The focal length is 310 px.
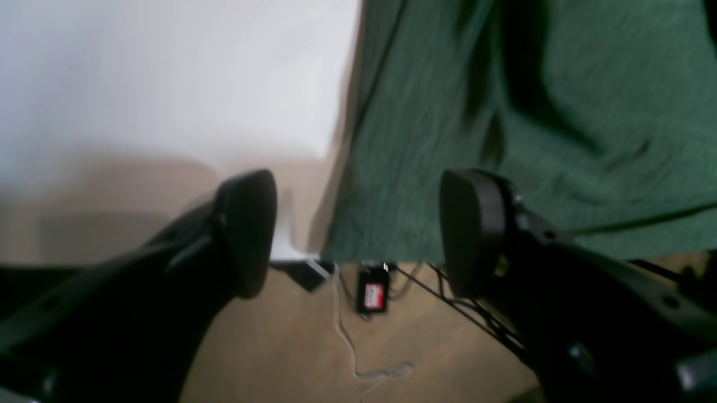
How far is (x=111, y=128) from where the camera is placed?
4.88 inches

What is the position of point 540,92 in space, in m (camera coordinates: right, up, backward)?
(0.093, 0.059, -0.159)

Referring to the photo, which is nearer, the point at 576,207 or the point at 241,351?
the point at 576,207

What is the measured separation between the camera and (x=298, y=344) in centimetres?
104.3

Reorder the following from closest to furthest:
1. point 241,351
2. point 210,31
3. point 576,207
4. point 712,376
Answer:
1. point 712,376
2. point 210,31
3. point 576,207
4. point 241,351

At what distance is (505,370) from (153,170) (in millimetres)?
1538

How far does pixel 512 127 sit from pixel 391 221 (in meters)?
0.083

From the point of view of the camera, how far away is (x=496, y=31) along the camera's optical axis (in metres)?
0.147

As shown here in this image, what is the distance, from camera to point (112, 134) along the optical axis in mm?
125

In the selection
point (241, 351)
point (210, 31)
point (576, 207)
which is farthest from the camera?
point (241, 351)

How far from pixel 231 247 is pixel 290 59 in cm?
9.2

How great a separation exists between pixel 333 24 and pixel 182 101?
72mm

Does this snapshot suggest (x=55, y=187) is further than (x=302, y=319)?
No

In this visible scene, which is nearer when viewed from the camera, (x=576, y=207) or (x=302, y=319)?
(x=576, y=207)

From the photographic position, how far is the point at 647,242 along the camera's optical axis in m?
0.208

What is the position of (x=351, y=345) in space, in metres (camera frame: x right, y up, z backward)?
(-0.045, -0.507, -1.094)

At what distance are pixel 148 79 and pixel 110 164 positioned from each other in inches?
1.56

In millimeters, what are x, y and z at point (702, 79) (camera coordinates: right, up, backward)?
(237, 88, -208)

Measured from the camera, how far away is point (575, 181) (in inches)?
7.20

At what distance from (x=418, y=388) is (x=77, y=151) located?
1.367 m

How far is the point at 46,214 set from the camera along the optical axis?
0.414ft

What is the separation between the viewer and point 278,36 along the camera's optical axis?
0.129 metres

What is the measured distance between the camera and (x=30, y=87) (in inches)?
4.49
